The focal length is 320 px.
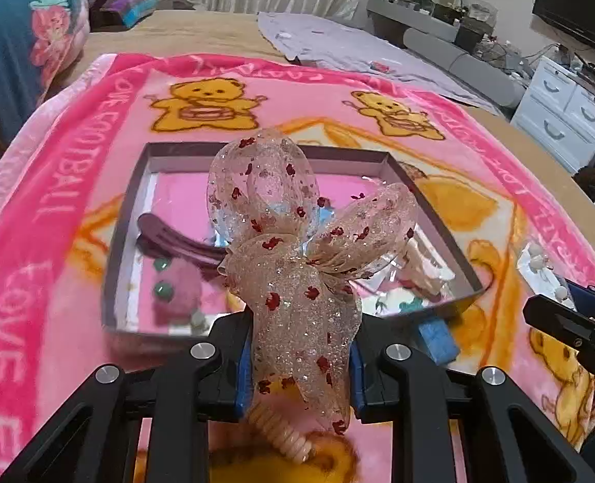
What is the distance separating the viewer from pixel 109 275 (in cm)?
19.4

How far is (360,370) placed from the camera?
77 millimetres

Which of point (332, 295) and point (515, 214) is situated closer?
point (332, 295)

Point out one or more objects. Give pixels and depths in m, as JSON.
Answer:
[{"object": "blue sponge-like block", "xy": [439, 339], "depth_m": 0.226}, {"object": "pink teddy-bear blanket", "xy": [42, 207], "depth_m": 0.259}, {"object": "maroon hair clip", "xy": [176, 241], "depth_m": 0.256}, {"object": "sheer glittery bow hair clip", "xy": [300, 238], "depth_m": 0.109}, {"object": "shallow grey tray", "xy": [130, 218], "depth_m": 0.253}]

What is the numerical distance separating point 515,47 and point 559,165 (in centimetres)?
146.4

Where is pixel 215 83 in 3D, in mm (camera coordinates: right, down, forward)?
(-155, -295, 529)

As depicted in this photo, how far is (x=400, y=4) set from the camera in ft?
7.120

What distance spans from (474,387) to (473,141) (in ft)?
2.296

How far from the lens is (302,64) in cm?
70.9

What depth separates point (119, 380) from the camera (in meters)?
0.065

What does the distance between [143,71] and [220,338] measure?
0.593 meters

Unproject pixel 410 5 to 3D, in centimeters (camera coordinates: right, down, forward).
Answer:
(103.7, -211.9, 215.8)

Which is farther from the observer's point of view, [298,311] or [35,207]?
[35,207]

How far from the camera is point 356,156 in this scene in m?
0.386

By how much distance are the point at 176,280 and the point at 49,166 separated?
0.271 m

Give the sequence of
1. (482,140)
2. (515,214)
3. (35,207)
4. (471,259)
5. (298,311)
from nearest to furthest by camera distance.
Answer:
(298,311) → (35,207) → (471,259) → (515,214) → (482,140)

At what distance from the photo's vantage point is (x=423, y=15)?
183.0 centimetres

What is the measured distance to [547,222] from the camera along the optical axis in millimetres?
444
